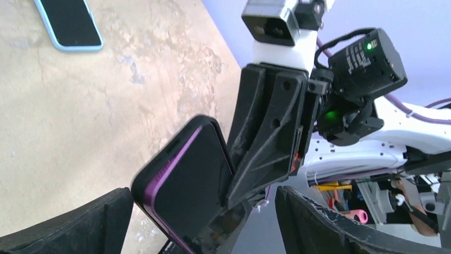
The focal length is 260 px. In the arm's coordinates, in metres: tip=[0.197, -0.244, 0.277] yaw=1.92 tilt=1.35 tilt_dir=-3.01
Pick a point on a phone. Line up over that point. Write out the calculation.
Phone: pixel (66, 14)
Going straight down, the gripper lands at: (180, 198)
Gap right in the image ≈ -0.069 m
Gap up in the image ≈ 0.307 m
Image right, in the arm's axes = (cos(yaw), sin(yaw)) = (cos(1.92), sin(1.92)) = (-0.342, 0.940)
Image up, in the arm's axes = (-sin(yaw), cos(yaw)) = (-0.940, -0.342)
Move = gap right × image right + gap up × image up = -0.069 × (-0.342, 0.940) + 0.307 × (-0.940, -0.342) = (-0.265, -0.170) m
New position = tip + move = (0.197, -0.244) + (-0.265, -0.170) = (-0.068, -0.414) m
Length of the move = √((-0.265)² + (-0.170)²) = 0.315 m
Lined up already (within 0.02 m)? 0.315 ≥ 0.02, so no
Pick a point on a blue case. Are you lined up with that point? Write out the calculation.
Blue case: pixel (64, 48)
Going straight down, the gripper lands at: (180, 198)
Gap right in the image ≈ -0.056 m
Gap up in the image ≈ 0.248 m
Image right, in the arm's axes = (cos(yaw), sin(yaw)) = (cos(1.92), sin(1.92)) = (-0.342, 0.940)
Image up, in the arm's axes = (-sin(yaw), cos(yaw)) = (-0.940, -0.342)
Move = gap right × image right + gap up × image up = -0.056 × (-0.342, 0.940) + 0.248 × (-0.940, -0.342) = (-0.214, -0.137) m
New position = tip + move = (0.197, -0.244) + (-0.214, -0.137) = (-0.017, -0.381) m
Length of the move = √((-0.214)² + (-0.137)²) = 0.254 m
Lined up (within 0.02 m)? 0.254 ≥ 0.02, so no
